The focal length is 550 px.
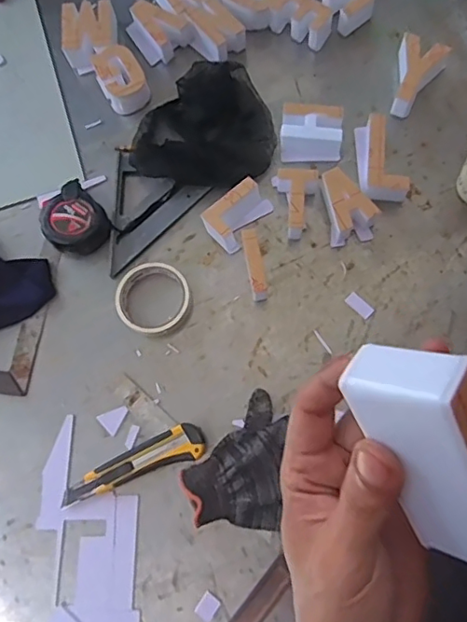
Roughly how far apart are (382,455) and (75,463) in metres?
0.532

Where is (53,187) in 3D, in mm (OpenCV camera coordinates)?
(-249, -175, 769)

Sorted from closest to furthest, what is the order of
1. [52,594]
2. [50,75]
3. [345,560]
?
[345,560] → [52,594] → [50,75]

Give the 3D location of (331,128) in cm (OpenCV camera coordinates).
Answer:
(13.3, -24.9, 71.2)

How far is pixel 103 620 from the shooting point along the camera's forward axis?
0.644m

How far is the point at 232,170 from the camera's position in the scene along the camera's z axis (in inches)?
28.70

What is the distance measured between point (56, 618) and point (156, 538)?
0.127 m

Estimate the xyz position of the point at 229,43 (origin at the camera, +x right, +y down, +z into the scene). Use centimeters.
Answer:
(-0.5, -39.6, 77.0)

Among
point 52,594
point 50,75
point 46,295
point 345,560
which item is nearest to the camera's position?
point 345,560

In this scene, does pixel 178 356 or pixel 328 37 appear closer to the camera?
pixel 178 356

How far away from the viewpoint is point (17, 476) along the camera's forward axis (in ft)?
2.234

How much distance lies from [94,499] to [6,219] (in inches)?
15.16

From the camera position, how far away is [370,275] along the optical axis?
0.706 metres

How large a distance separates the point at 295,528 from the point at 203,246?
0.508m

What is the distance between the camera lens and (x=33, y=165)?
0.780 meters

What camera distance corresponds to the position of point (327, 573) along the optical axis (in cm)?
23.7

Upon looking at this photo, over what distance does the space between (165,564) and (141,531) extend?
0.045 m

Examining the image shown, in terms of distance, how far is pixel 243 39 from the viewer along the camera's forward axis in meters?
0.779

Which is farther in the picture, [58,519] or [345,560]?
[58,519]

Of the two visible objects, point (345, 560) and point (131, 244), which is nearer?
point (345, 560)

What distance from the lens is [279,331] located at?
27.53 inches

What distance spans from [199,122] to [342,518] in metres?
0.628

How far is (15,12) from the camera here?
83.9 cm
